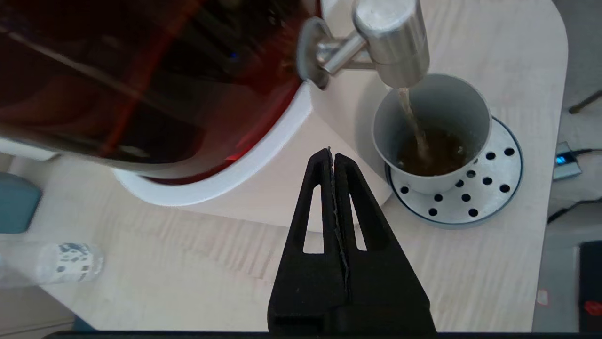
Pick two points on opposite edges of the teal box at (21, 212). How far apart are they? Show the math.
Physical size ≈ 13.6 cm
Opposite edges: (21, 177), (21, 232)
Size in pixels = 232 - 177 = 55 px
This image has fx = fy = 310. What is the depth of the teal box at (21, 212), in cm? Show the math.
Depth = focal length * physical size / size in pixels = 310 * 13.6 / 55 = 76.7 cm
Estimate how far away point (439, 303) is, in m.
0.31
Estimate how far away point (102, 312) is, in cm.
54.0
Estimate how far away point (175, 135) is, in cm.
14.5
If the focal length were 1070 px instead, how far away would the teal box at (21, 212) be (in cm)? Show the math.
Depth = focal length * physical size / size in pixels = 1070 * 13.6 / 55 = 264.6 cm
